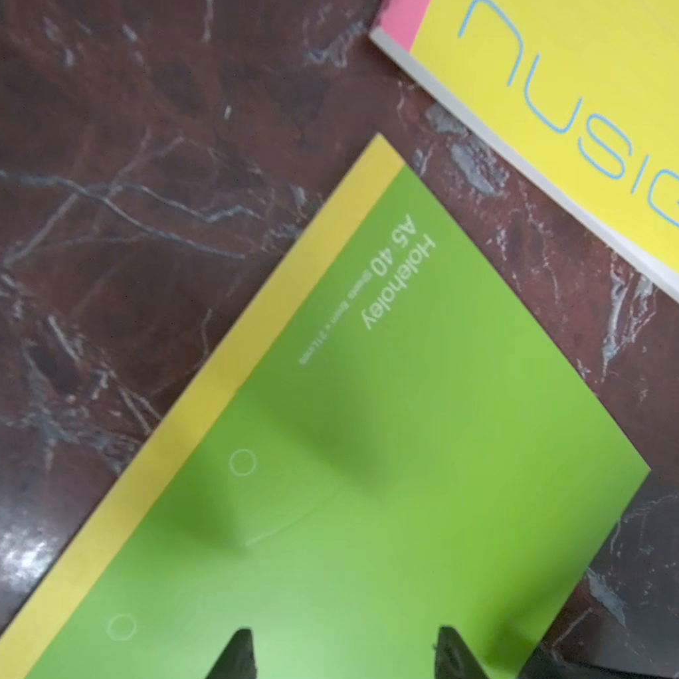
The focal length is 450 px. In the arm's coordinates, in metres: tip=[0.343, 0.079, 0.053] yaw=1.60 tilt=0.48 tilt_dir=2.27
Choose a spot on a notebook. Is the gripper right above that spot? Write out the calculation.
Notebook: pixel (387, 474)
Going straight down, the gripper lands at: (294, 558)
Gap right in the picture ≈ 0.029 m
Gap up in the picture ≈ 0.021 m
Picture right, in the arm's axes = (cos(yaw), sin(yaw)) = (cos(1.60), sin(1.60)) = (-0.029, 1.000)
Picture up, in the arm's axes = (-sin(yaw), cos(yaw)) = (-1.000, -0.029)
Move = gap right × picture right + gap up × picture up = 0.029 × (-0.029, 1.000) + 0.021 × (-1.000, -0.029) = (-0.022, 0.028) m
Goal = tip + move = (0.343, 0.079) + (-0.022, 0.028) = (0.321, 0.107) m
Length of the move = √((-0.022)² + 0.028²) = 0.036 m
Lined up (within 0.02 m)? 0.036 ≥ 0.02, so no
